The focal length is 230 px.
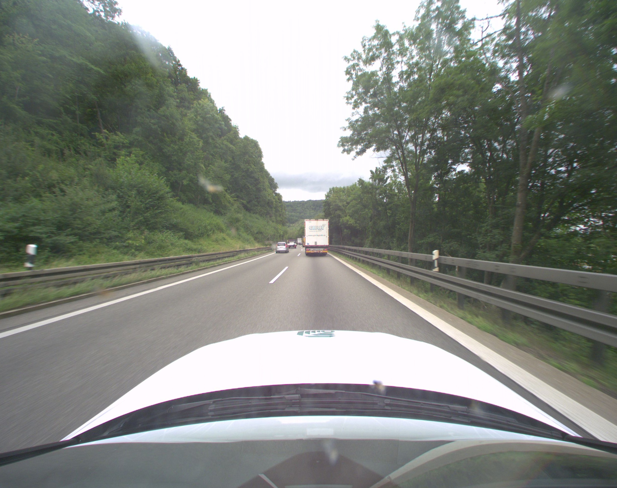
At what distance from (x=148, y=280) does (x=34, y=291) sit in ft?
11.3

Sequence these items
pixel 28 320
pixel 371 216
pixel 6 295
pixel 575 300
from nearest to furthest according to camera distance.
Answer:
1. pixel 28 320
2. pixel 6 295
3. pixel 575 300
4. pixel 371 216

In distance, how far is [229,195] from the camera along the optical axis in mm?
49858

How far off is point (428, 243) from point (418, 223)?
4068 mm

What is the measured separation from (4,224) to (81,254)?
2.56 m

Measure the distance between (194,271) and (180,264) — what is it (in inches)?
42.2

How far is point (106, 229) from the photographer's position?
13095 millimetres

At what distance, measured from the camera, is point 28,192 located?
451 inches

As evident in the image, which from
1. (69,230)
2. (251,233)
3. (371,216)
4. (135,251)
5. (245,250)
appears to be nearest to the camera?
(69,230)

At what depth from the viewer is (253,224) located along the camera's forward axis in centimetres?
4124

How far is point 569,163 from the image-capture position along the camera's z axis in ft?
28.5

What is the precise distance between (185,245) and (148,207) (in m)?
3.73

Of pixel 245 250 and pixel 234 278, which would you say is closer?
pixel 234 278

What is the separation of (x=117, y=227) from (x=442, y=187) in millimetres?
21139

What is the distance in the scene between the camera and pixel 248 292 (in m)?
7.05

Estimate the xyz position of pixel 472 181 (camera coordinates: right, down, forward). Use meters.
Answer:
(10.98, -4.15, 15.84)

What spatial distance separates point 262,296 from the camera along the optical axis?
6433mm

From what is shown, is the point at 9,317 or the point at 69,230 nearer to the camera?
the point at 9,317

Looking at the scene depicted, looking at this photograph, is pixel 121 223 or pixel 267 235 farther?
pixel 267 235

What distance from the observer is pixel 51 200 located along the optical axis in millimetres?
12331

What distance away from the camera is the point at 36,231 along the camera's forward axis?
9.04 meters

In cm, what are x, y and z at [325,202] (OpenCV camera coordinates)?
(297, -949, 5573)

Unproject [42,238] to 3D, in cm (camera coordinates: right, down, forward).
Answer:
(-1193, -17, 1017)
